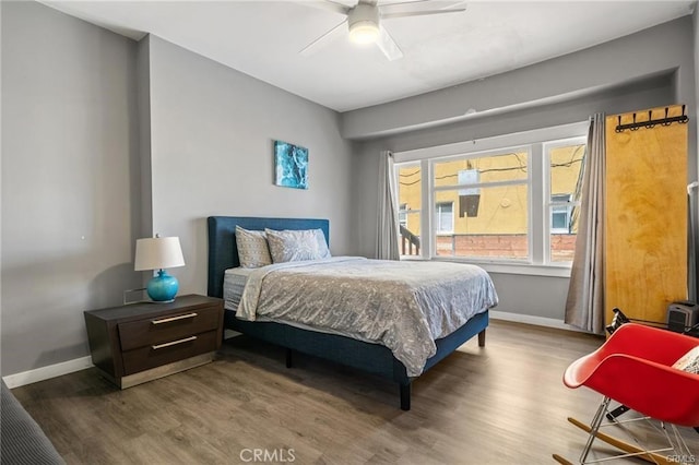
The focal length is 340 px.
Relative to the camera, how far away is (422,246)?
16.2ft

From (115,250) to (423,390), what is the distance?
280 cm

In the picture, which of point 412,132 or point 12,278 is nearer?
point 12,278

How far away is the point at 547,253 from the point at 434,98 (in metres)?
2.31

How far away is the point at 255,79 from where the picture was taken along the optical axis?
3.92 metres

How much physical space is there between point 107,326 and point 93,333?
341 mm

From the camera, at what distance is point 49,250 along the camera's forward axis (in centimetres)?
262

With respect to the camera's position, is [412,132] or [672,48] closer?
[672,48]

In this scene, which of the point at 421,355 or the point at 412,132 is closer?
the point at 421,355

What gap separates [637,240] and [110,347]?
4191mm

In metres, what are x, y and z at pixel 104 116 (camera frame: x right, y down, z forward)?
(-2.12, -1.00, 2.94)

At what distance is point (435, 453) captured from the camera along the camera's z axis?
1.71 meters

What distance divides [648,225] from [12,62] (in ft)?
16.8

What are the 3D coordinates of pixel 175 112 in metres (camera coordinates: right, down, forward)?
(-1.63, -1.12, 3.19)

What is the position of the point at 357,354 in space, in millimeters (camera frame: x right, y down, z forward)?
(56, 827, 2316)

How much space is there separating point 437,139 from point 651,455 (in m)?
3.89

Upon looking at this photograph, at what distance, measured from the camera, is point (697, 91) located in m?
2.64

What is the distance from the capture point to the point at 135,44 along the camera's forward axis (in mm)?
3154

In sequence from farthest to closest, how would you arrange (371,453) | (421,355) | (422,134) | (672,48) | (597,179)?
(422,134) > (597,179) > (672,48) > (421,355) > (371,453)

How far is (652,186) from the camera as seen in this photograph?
2.87 meters

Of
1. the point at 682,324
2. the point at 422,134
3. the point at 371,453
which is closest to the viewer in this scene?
the point at 371,453

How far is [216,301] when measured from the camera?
292 centimetres

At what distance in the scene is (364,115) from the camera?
16.2 feet
